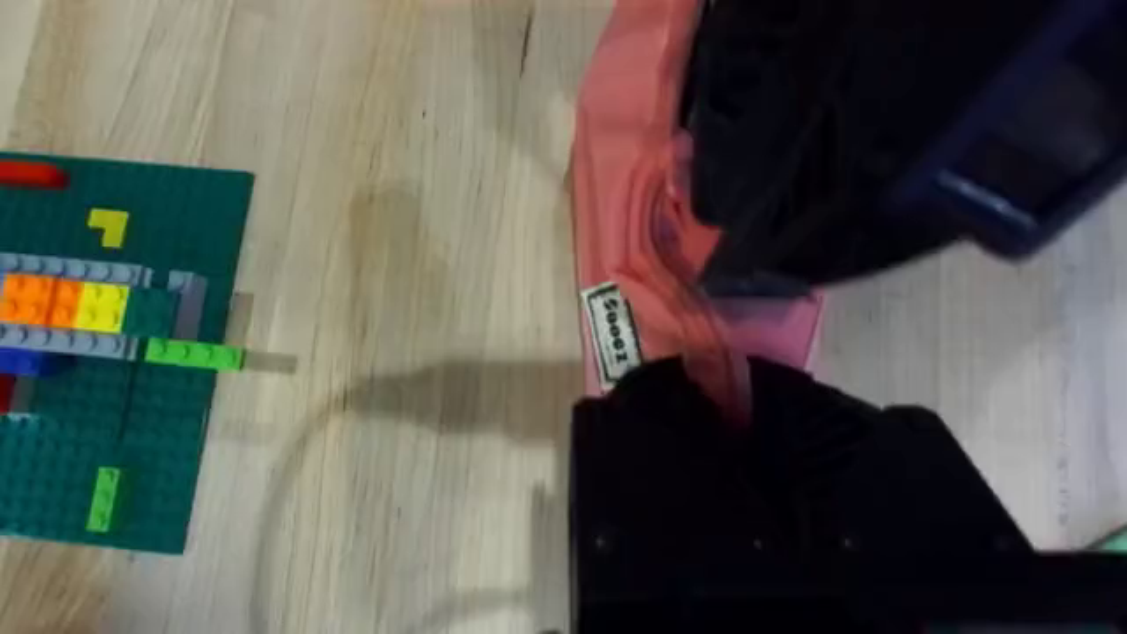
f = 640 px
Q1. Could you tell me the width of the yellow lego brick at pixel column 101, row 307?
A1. approx. 0.016 meters

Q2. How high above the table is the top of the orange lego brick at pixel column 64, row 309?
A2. approx. 0.061 meters

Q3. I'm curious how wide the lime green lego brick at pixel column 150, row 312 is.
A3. approx. 0.016 meters

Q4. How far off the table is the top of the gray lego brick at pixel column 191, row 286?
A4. approx. 0.055 meters

